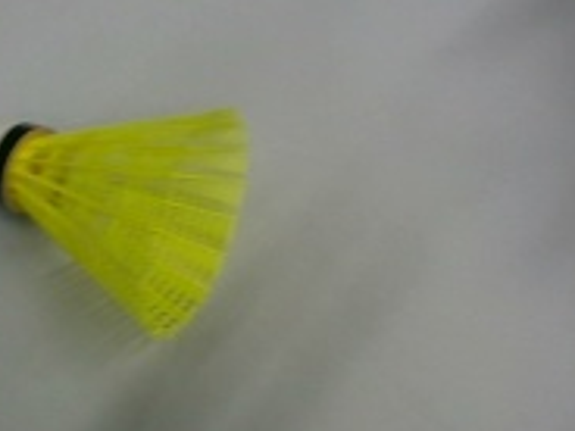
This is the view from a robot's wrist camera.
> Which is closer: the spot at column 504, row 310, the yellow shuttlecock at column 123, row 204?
The nearer to the camera, of the spot at column 504, row 310 and the yellow shuttlecock at column 123, row 204, is the yellow shuttlecock at column 123, row 204.
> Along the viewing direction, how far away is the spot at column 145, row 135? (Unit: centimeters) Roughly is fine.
The range from the camera to the spot at column 145, row 135 is 18 centimeters.
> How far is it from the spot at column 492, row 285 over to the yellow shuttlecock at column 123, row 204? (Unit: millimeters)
distance from the spot at column 492, row 285 to the yellow shuttlecock at column 123, row 204 is roughly 125 millimeters
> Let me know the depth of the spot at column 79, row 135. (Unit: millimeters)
Measured from the camera, the spot at column 79, row 135 is 182 millimeters away.
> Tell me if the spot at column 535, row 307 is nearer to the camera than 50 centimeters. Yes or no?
Yes.
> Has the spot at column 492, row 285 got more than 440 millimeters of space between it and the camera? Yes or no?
No.
